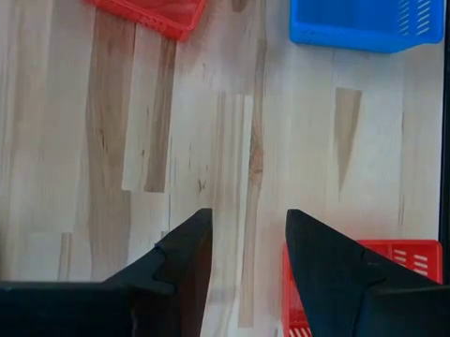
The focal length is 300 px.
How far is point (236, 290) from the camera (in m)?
0.328
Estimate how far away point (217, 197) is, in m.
0.330
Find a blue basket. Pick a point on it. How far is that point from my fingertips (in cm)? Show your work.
Where the fingertips would meet: pixel (255, 224), depth ≈ 11.0 cm
Blue basket: pixel (332, 29), depth ≈ 29.5 cm
Forward = object depth − fingertip depth = 29.5 − 11.0 = 18.5 cm
Right of the fingertips ≈ 9.3 cm
Down from the fingertips ≈ -15.8 cm
Total distance = √(forward² + right² + down²) = √(18.5² + 9.3² + (-15.8)²) = 26.0 cm
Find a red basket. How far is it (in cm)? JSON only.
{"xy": [415, 253], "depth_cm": 30.8}
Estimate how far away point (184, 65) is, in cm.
33.3
